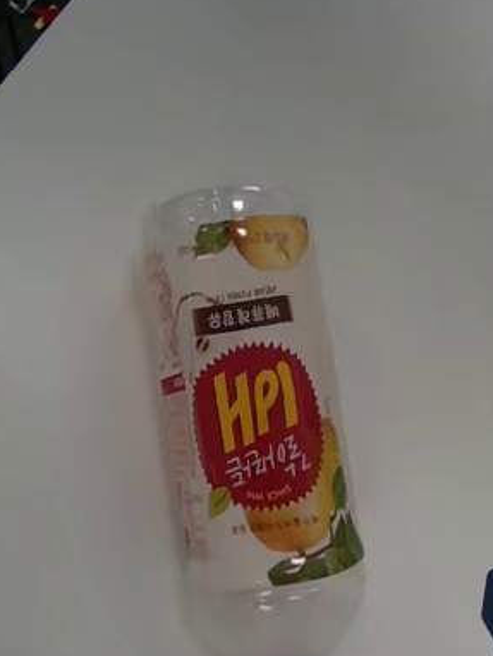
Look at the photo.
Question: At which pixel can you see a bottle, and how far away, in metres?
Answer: (258, 435), 0.232 m

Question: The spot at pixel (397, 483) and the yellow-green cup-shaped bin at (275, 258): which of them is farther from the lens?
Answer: I don't see any yellow-green cup-shaped bin in this image.

